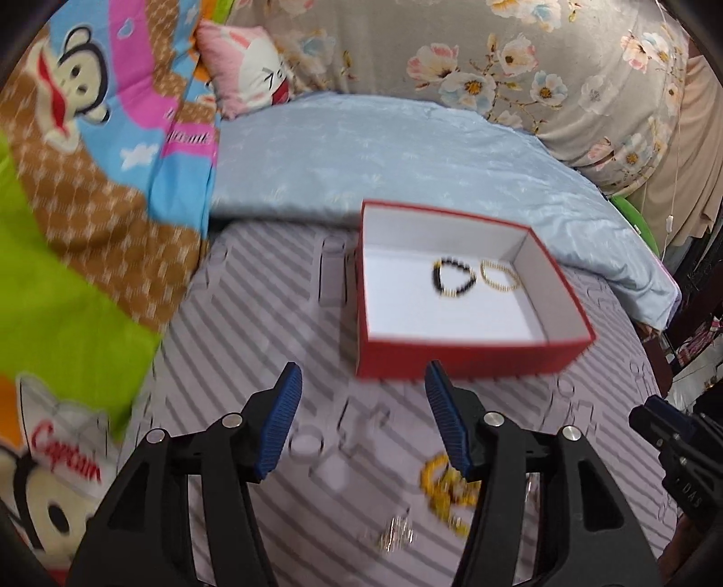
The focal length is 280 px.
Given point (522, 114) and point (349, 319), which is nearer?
point (349, 319)

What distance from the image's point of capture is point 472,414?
0.080 meters

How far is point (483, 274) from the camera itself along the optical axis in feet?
1.096

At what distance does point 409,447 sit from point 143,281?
1.150ft

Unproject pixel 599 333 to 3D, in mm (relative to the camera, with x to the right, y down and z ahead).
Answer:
(341, 57, 287)

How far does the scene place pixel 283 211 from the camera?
0.335 m

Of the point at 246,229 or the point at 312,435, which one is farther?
the point at 246,229

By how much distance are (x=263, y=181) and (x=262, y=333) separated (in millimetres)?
237

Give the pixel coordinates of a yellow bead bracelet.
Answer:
[445, 492]

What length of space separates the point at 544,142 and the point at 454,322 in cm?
112.2

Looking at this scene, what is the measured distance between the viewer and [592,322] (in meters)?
0.300

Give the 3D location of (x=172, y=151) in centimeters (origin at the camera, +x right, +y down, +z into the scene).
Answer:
(-30.9, -23.3, 33.3)

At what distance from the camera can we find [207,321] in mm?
239

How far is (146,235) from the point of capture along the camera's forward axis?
276 mm

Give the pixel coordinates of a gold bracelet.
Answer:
(499, 276)

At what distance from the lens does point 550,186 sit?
0.575 metres

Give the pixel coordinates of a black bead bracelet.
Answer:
[452, 280]

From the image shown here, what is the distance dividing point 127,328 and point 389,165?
0.461m

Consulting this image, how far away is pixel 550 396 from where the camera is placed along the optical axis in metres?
0.223

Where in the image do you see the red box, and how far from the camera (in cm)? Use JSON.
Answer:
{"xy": [457, 357], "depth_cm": 19.3}

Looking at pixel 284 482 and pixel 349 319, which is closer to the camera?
pixel 284 482

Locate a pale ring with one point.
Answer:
(307, 445)

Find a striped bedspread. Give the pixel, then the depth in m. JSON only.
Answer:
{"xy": [253, 316], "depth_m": 0.252}
